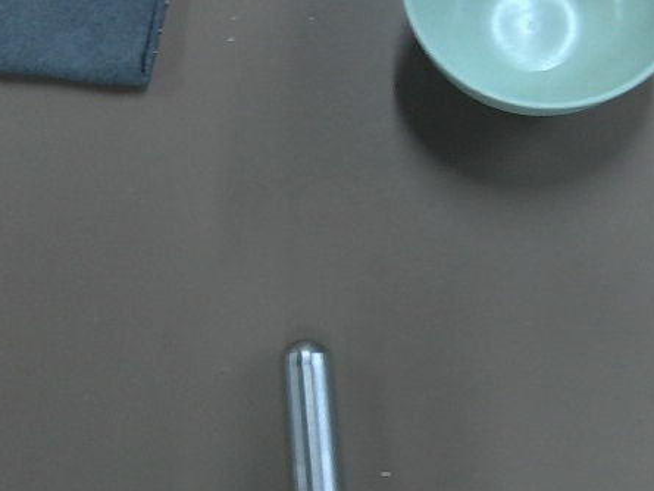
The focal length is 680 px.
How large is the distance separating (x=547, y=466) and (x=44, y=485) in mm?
251

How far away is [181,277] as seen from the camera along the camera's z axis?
1.196 feet

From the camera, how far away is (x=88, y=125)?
38.7 cm

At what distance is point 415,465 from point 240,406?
0.09 meters

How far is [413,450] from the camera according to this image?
0.33 metres

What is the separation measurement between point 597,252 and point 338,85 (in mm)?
161

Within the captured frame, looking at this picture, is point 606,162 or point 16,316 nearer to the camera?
point 606,162

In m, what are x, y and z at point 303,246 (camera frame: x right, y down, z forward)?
(-0.012, 0.000, 0.356)

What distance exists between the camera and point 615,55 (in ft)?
1.06

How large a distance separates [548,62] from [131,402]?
0.28m

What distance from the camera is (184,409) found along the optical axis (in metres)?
0.35

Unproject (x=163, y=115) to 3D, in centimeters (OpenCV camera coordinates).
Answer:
(-9.0, -7.2, 38.0)

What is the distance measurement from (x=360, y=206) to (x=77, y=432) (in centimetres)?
18.6

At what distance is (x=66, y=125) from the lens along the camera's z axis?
38.9 centimetres

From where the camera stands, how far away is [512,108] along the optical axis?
0.30 meters

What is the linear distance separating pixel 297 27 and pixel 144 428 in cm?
22.7

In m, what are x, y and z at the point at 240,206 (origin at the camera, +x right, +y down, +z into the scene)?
(-0.046, -0.021, 0.365)

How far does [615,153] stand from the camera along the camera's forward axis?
1.105 ft

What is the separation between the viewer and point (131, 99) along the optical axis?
1.263ft

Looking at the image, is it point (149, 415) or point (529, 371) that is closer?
point (529, 371)

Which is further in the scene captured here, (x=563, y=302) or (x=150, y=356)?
(x=150, y=356)
